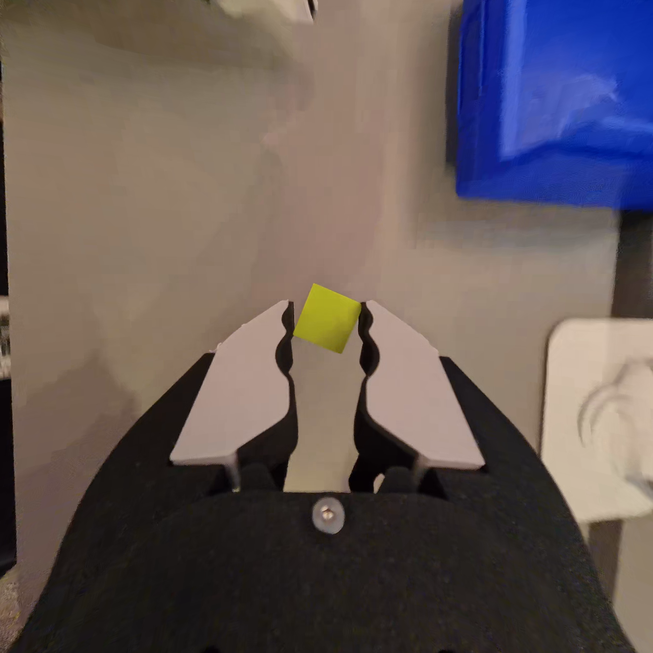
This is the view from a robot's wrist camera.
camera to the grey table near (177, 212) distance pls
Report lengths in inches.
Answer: 9.2 in
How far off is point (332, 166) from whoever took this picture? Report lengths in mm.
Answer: 251 mm
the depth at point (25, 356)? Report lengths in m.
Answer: 0.224 m
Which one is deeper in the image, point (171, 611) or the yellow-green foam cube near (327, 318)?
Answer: the yellow-green foam cube near (327, 318)
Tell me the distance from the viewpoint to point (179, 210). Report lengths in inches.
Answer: 9.2 in
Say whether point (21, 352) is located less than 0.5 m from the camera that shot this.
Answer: yes
